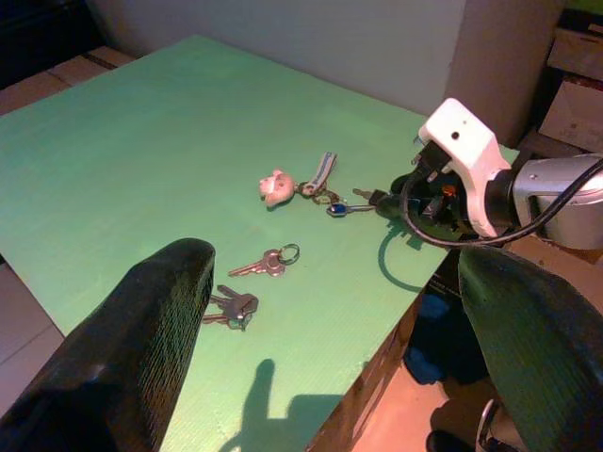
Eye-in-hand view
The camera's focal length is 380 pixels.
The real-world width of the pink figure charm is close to 0.037 metres.
